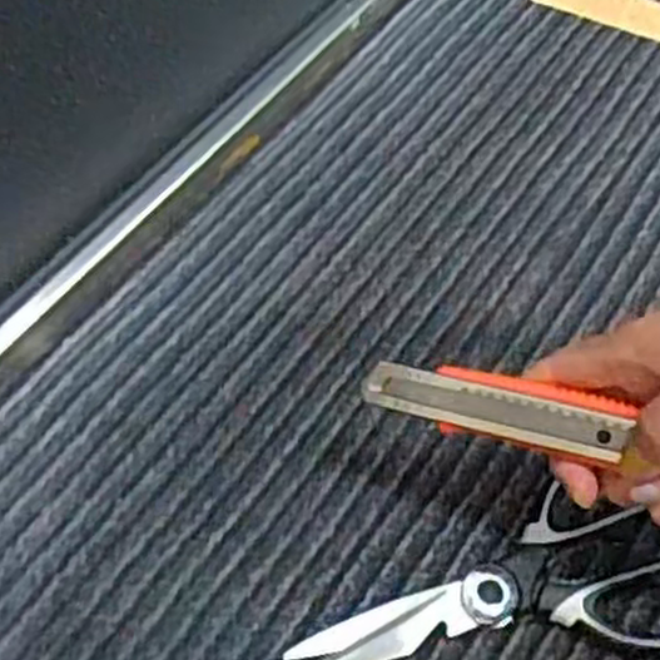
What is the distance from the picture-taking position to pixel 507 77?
0.580 meters

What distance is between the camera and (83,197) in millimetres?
499

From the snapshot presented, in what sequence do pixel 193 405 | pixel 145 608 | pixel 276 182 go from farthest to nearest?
1. pixel 276 182
2. pixel 193 405
3. pixel 145 608

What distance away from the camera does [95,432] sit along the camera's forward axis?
47.7cm

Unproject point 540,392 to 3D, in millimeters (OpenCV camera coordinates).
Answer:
(84, 25, 388)

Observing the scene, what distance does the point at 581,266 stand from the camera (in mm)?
519

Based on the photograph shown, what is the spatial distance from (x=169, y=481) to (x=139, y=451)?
0.021m

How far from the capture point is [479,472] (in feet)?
1.520

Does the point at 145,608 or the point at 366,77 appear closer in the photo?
the point at 145,608

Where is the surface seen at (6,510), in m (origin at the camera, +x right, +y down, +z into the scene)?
(-0.142, 0.078, 0.459)

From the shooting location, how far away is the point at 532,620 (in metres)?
0.429

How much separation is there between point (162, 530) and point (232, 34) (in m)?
0.260

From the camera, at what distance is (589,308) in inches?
19.97

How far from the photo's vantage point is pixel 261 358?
19.47 inches

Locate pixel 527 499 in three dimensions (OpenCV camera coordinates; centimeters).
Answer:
(9.3, 7.9, 46.4)

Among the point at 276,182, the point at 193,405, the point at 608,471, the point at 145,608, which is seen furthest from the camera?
the point at 276,182

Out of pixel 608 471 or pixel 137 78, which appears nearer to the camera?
pixel 608 471

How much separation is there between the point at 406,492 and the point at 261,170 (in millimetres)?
201

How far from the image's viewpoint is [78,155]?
498 millimetres

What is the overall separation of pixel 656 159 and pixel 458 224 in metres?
0.128

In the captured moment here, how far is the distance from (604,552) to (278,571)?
14.6 cm

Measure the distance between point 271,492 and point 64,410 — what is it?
10.7 centimetres
